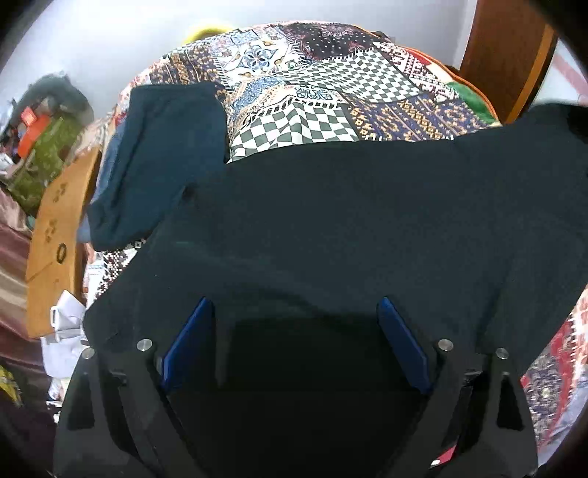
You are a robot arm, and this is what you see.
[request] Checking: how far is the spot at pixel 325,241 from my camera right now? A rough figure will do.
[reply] Approximately 14 centimetres.
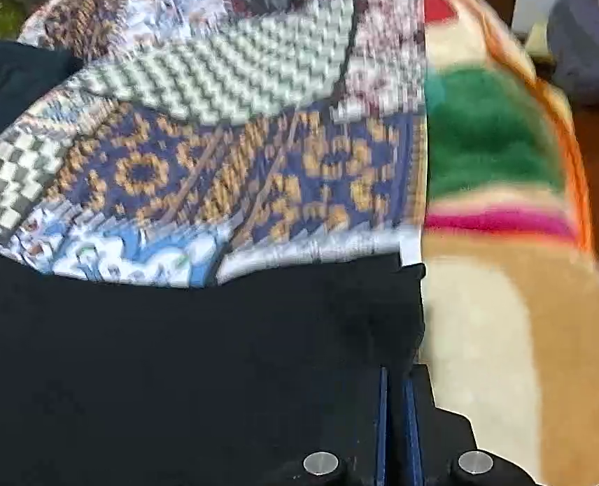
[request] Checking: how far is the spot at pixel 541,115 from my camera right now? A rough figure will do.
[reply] Approximately 24 centimetres.
